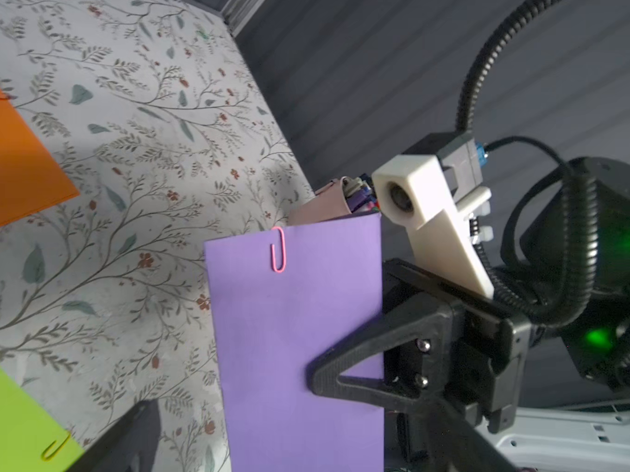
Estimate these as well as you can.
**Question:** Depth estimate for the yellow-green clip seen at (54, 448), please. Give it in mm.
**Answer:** 198

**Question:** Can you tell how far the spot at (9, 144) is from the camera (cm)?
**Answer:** 24.5

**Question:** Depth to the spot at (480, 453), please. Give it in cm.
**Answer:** 7.5

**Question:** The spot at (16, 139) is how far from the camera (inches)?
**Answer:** 9.8

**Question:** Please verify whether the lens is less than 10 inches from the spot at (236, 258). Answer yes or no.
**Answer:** Yes.

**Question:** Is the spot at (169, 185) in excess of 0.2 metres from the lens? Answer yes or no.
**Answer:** Yes.

